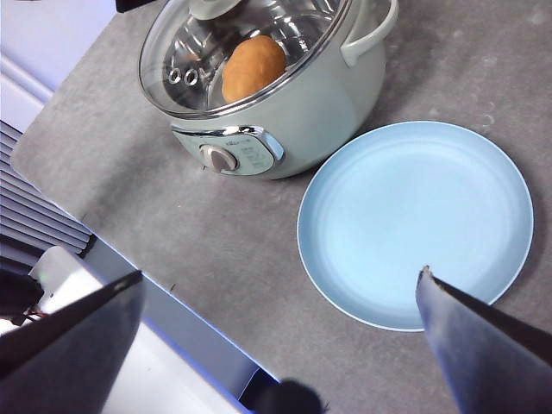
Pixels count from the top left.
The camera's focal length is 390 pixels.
How far laterally do the gripper fingers have to travel to be aligned with the knob near (217,159)?
A. right: 6.4 centimeters B. left: 6.4 centimeters
-> B. left: 6.4 centimeters
How far is the knob near (217,159) beyond where the jaws currently end, along the gripper axis?
A. 14.7 centimeters B. 81.5 centimeters C. 46.1 centimeters D. 26.0 centimeters
-> D. 26.0 centimeters
In this picture, the plate near (415,194) is left of the gripper or right?
A. right B. left
-> A. right
How far into the scene is the plate near (415,194), counting from the camera?
A. 12.8 centimeters B. 37.2 centimeters C. 7.5 centimeters D. 21.8 centimeters
-> B. 37.2 centimeters
